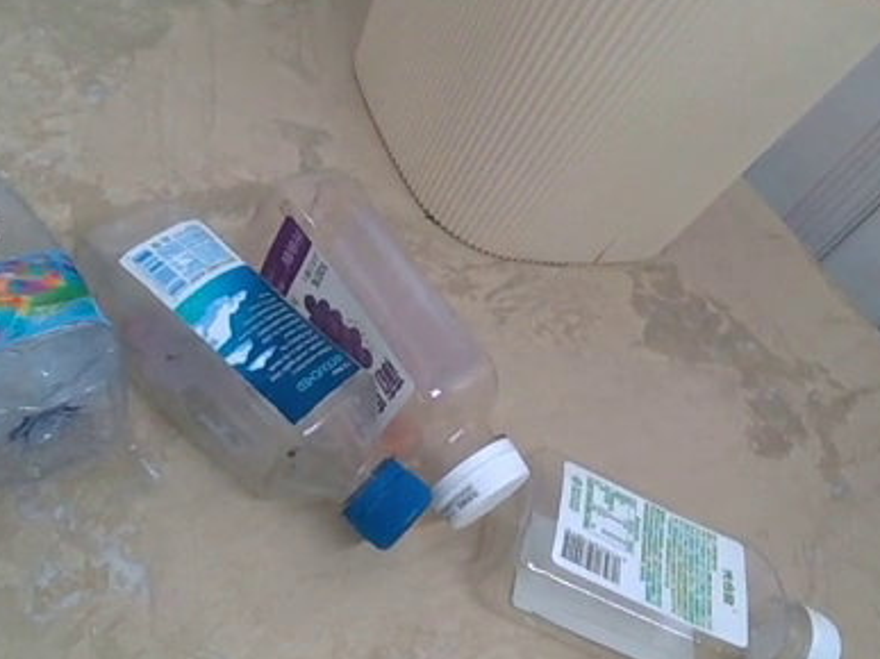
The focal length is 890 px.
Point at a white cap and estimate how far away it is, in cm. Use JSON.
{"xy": [480, 485], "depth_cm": 33.9}
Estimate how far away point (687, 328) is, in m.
0.55
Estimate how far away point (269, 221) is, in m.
0.37
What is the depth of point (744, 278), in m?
0.61
